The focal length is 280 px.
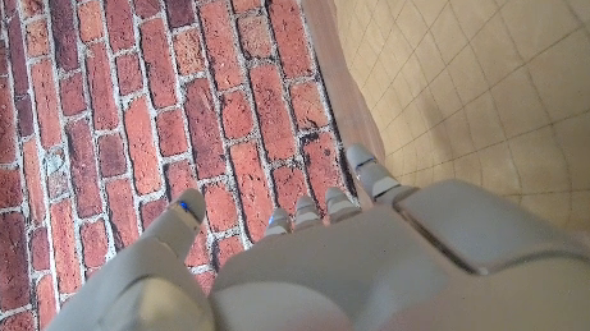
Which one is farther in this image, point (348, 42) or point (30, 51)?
point (30, 51)

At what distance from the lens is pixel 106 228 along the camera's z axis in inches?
20.83

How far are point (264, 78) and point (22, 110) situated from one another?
21.95 inches

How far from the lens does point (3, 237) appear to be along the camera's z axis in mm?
530

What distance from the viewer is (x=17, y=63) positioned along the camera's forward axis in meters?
0.577

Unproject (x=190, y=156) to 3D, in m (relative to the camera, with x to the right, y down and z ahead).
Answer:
(-0.207, -0.016, 0.536)

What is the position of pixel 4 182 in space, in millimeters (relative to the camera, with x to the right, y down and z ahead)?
(-633, 34, 546)

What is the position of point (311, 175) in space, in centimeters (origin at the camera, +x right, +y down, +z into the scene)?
(2.7, 1.7, 52.9)

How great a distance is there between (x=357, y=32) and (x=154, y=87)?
1.421 feet

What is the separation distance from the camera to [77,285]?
0.521 meters

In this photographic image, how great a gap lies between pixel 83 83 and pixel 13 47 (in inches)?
8.76

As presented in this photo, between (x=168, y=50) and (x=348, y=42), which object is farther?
(x=168, y=50)

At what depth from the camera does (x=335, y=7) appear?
346mm

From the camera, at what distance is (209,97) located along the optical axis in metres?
0.545

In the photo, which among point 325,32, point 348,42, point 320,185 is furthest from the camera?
point 320,185

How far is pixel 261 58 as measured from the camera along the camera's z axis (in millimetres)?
551

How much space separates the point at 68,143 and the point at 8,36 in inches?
12.30

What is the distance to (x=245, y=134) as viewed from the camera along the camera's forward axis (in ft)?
1.761

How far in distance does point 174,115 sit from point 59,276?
1.254 ft

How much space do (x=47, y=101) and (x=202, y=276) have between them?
48.8 centimetres

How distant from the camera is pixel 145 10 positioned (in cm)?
56.7

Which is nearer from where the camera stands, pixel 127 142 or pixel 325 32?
pixel 325 32

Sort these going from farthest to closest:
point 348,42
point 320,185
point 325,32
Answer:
point 320,185 > point 325,32 > point 348,42
